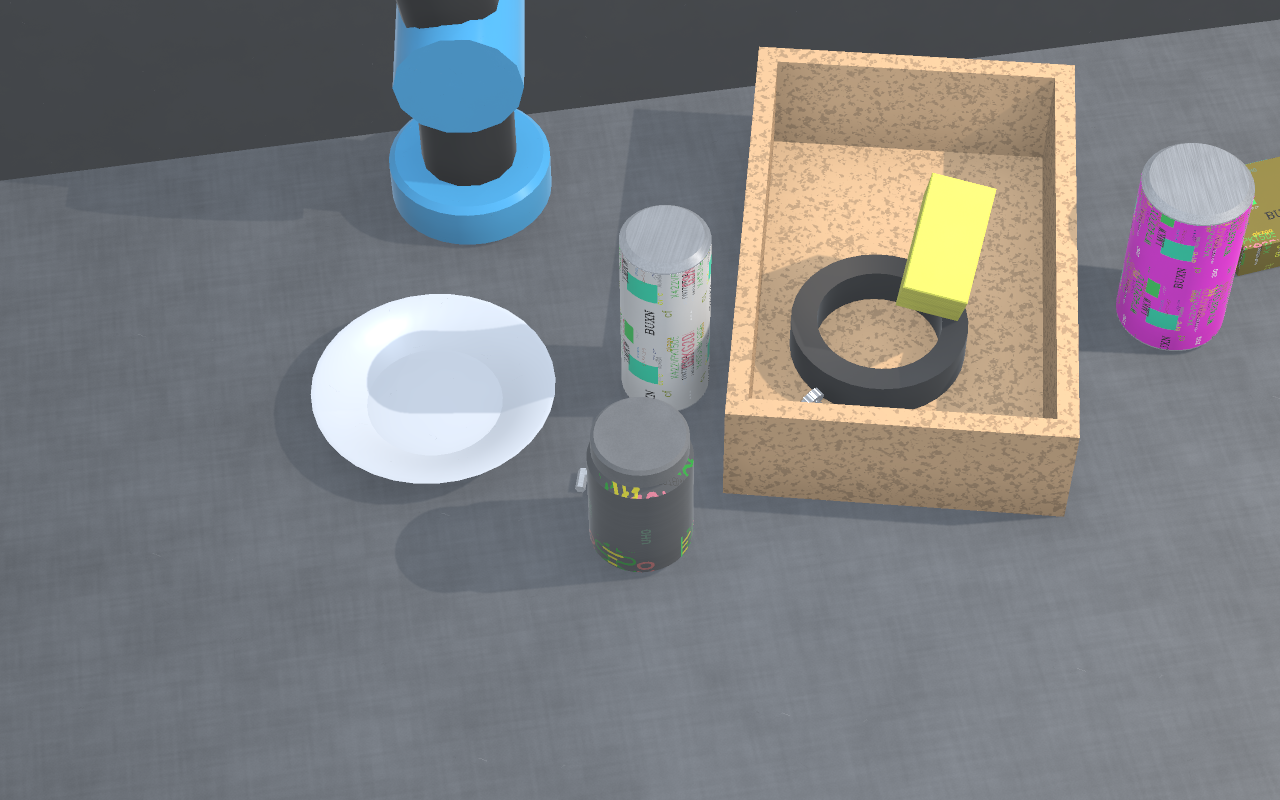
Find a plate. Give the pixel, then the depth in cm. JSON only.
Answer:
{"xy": [433, 388], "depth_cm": 160.6}

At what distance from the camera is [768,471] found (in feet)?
5.049

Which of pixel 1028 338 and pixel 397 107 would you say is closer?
pixel 1028 338

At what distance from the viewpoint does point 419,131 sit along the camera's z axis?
1.670 meters

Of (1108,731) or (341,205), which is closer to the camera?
(1108,731)

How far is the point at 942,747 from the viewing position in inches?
57.06

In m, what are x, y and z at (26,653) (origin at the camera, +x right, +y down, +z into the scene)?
(-0.346, 0.143, 1.493)

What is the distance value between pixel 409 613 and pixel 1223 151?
549 millimetres

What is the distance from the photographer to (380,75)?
216.2 cm

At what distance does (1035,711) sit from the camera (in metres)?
1.463

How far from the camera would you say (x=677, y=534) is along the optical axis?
4.929 ft

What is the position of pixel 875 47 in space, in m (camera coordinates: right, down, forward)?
(0.199, -0.297, 2.233)

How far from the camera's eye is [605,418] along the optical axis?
1.472 meters

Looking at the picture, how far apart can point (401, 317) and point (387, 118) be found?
606 millimetres

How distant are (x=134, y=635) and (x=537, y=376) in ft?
0.937

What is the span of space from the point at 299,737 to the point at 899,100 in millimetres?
570

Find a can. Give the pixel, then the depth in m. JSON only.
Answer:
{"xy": [665, 305], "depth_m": 1.515}

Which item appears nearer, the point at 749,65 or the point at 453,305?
the point at 453,305

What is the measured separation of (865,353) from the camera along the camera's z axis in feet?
5.319
